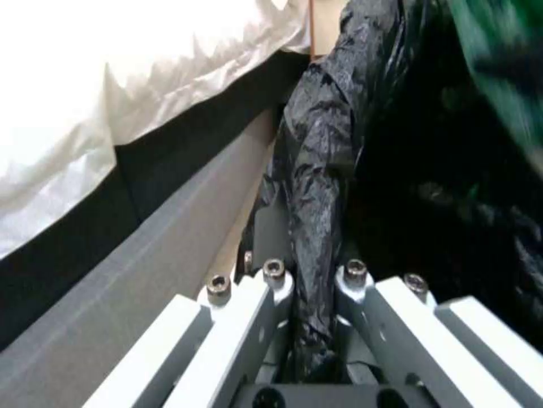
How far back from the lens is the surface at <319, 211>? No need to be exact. Around 4 in
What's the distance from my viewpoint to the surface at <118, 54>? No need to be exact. Around 14 in
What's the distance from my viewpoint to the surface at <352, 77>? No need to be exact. Around 5 in
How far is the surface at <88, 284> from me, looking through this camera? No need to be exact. Around 16 in
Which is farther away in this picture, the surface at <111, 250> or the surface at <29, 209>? The surface at <111, 250>
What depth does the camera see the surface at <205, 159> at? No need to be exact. Around 25 in
